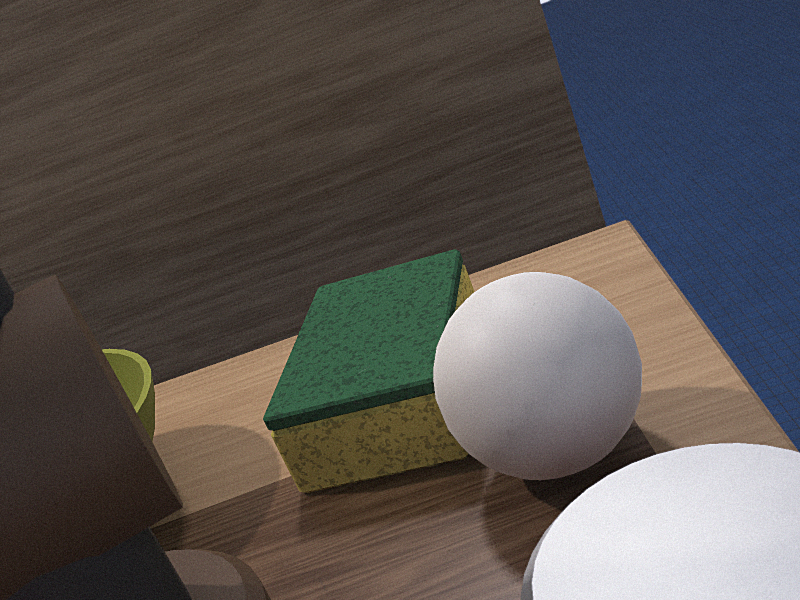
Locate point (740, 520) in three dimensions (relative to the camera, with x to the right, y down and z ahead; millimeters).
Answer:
(76, 49, 221)

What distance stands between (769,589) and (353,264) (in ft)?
1.535

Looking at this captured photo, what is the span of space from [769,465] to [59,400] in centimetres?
16.2

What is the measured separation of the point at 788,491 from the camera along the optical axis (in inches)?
8.80

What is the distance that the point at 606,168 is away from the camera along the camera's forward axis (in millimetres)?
2497

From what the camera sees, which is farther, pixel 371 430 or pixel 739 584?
pixel 371 430

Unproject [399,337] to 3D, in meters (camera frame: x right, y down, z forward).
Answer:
(0.000, 0.014, 0.358)

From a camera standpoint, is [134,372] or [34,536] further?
[134,372]

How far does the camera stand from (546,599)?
0.221 meters

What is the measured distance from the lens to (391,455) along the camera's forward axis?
0.341m

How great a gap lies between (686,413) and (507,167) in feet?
1.085

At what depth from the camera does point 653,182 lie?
7.610 feet

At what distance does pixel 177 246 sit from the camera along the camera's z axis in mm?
639

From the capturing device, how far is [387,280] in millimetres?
407

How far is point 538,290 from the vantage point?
290mm

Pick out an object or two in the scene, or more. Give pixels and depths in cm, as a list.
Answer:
- sponge [369,376]: 34.1 cm

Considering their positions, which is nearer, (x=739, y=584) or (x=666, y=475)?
(x=739, y=584)

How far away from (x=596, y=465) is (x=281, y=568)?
0.108 meters
